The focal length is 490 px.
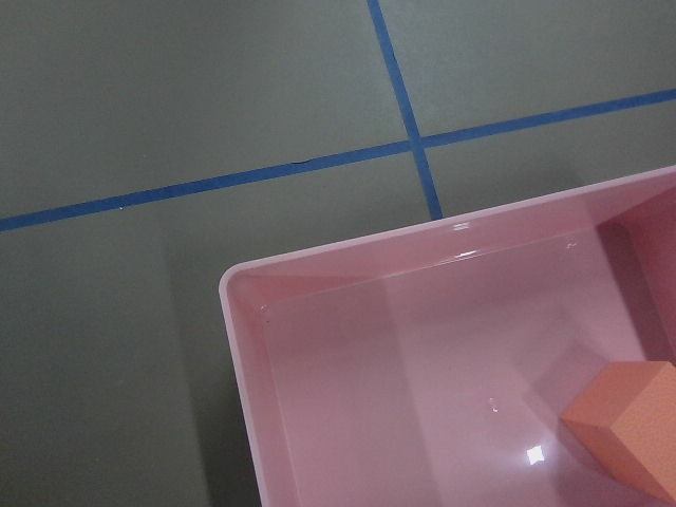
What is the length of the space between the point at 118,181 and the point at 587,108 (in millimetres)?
398

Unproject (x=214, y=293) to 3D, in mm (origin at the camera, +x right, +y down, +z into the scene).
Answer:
(-94, 29, 375)

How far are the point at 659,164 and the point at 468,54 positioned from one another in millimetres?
187

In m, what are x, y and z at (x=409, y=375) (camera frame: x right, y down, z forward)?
(0.053, 0.089, 0.363)

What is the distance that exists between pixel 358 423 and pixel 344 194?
17.6 centimetres

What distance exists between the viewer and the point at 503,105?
0.42 metres

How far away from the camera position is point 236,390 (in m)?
0.36

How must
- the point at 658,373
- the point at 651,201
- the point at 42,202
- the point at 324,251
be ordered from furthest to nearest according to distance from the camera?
the point at 42,202 → the point at 651,201 → the point at 658,373 → the point at 324,251

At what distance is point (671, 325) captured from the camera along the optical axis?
373 millimetres

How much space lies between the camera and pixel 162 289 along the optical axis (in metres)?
0.37

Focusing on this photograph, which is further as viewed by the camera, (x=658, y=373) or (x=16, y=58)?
(x=16, y=58)

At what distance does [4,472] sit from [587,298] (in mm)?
447

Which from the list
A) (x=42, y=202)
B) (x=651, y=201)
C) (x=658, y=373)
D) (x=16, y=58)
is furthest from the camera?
(x=16, y=58)

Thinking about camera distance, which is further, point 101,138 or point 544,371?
point 101,138

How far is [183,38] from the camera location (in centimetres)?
42.2

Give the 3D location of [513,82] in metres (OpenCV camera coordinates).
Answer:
(0.152, -0.150, 0.424)

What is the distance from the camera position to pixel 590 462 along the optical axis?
0.35 metres

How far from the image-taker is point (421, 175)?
40.3 cm

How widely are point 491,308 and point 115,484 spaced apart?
0.30 m

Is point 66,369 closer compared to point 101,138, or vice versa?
point 66,369

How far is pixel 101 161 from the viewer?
395 millimetres

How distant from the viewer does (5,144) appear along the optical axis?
0.40 m

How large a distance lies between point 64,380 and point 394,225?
10.75 inches
